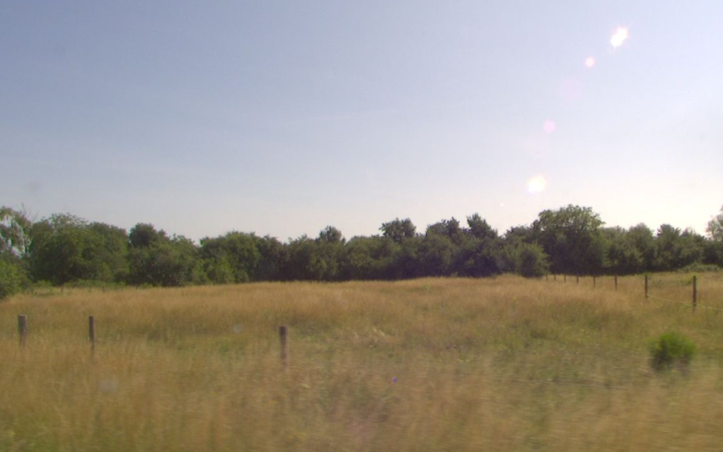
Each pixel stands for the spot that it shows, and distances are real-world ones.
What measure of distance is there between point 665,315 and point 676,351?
13915mm

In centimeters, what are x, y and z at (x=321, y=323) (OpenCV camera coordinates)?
(-152, 368, 2626)

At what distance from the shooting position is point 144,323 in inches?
1042

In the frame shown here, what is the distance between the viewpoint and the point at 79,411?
7167mm

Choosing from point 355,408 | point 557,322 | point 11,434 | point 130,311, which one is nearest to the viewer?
point 11,434

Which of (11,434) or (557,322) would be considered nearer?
(11,434)

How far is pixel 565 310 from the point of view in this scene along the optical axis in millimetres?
28722

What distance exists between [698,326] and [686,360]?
9.53 meters

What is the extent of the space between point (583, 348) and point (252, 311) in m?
14.7

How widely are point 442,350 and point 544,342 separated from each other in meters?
3.82

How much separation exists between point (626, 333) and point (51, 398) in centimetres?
1818

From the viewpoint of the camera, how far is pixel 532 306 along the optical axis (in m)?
29.2

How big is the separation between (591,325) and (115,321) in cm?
2031

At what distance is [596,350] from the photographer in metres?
16.5

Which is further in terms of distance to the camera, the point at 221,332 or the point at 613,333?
the point at 221,332

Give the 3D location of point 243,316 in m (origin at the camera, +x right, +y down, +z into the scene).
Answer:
(-5.16, 3.89, 30.08)

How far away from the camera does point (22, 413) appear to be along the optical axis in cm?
791

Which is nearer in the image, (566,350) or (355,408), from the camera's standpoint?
(355,408)

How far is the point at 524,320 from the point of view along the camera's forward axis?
2623cm

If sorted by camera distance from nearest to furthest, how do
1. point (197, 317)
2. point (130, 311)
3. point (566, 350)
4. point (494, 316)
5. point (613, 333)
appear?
1. point (566, 350)
2. point (613, 333)
3. point (494, 316)
4. point (197, 317)
5. point (130, 311)

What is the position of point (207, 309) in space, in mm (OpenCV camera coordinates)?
(-6592, 3535, 29566)

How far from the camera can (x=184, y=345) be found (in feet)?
73.5

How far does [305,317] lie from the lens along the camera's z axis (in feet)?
93.3
